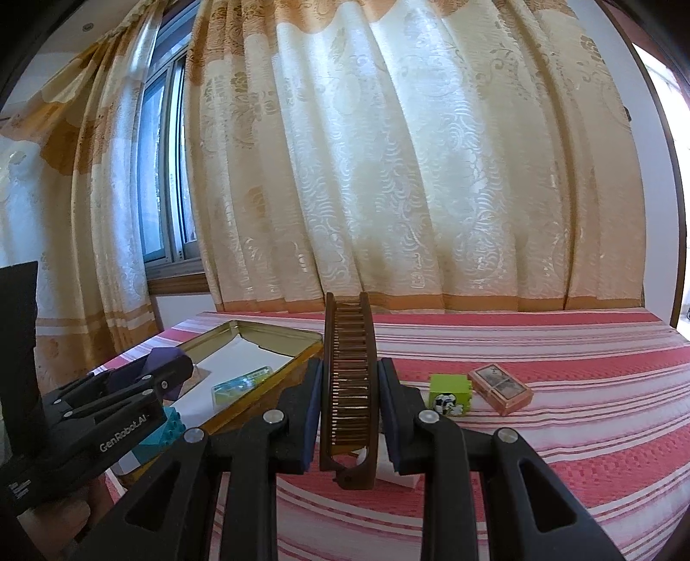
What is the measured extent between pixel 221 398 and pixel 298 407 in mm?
206

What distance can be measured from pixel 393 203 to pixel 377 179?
0.055 metres

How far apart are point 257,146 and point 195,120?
0.267m

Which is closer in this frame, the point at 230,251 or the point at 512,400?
the point at 512,400

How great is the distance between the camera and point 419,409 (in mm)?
83

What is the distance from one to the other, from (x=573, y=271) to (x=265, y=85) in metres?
0.735

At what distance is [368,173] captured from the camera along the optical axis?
0.456 meters

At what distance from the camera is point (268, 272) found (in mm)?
584

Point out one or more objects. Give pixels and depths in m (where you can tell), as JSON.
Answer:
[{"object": "small pink box", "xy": [500, 389], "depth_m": 0.227}, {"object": "green cube", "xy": [451, 395], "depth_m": 0.221}, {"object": "brown wooden comb", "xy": [350, 371], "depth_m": 0.116}, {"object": "tray", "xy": [276, 389]}]

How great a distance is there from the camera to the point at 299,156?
44.7 cm

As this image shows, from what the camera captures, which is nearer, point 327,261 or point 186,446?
point 186,446

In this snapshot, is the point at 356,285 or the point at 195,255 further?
the point at 195,255

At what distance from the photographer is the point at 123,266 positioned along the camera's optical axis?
2.269 ft

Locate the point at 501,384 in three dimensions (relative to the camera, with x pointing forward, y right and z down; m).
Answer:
(0.233, 0.160, 0.091)

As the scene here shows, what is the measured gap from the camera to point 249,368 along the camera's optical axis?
13.64 inches

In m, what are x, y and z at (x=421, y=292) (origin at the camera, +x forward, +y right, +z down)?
(0.489, 0.138, -0.009)

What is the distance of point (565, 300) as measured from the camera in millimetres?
397

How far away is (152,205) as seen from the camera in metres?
0.826
